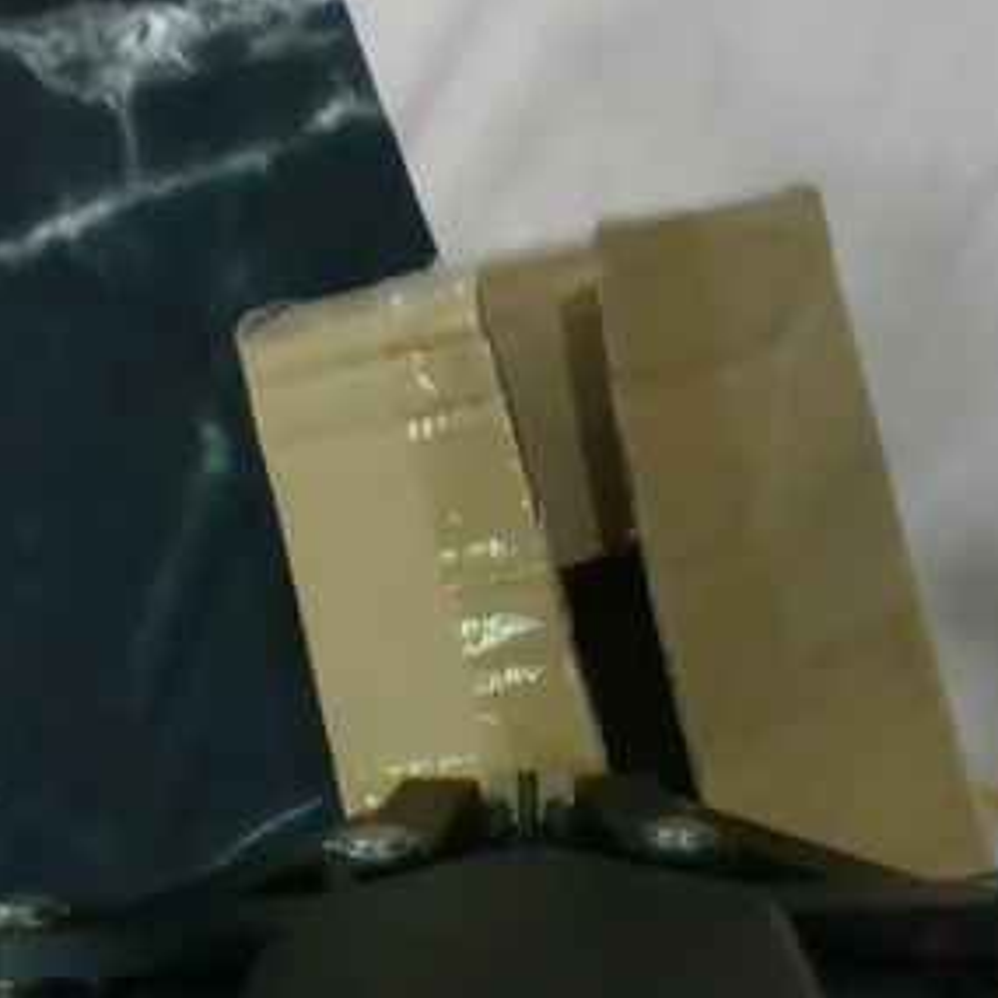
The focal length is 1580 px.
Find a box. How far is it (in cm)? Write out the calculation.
Location: (572, 439)
Edge pixels: (314, 666), (898, 519)
Size in pixels = √((898 - 314)² + (666 - 519)²) = 602 px
True size ≈ 10.8 cm
Depth = focal length × true size / size in pixels = 1580 × 10.8 / 602 = 28.3 cm
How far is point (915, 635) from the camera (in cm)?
28.2
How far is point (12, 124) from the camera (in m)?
0.432
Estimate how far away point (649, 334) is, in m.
0.261
